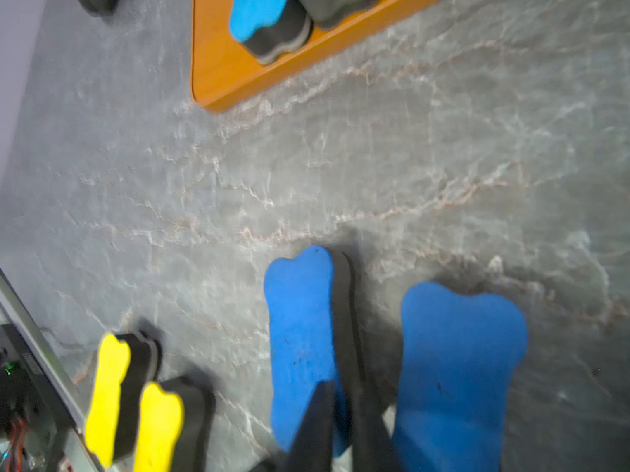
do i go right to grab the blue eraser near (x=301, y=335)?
No
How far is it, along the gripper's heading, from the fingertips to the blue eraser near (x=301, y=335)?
About 16 mm
